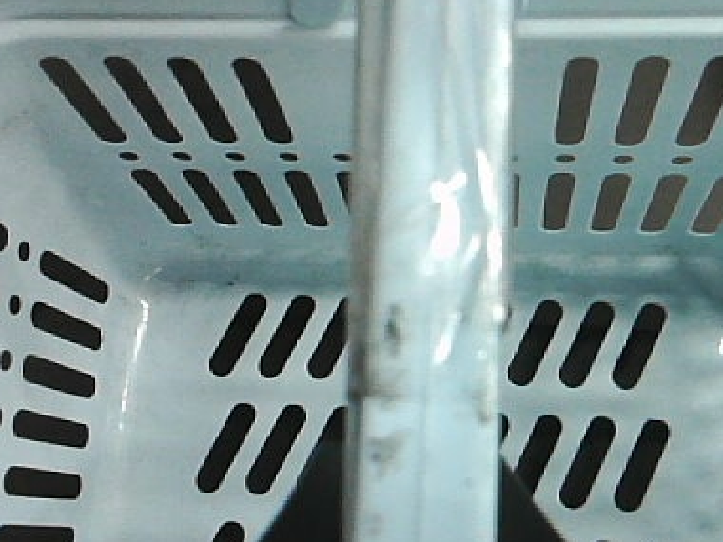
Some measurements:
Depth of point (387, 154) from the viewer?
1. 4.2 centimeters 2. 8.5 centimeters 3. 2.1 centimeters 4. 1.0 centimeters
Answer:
2
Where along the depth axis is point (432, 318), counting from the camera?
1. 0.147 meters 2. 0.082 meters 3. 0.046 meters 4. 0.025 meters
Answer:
2
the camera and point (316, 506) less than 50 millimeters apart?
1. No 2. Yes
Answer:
1
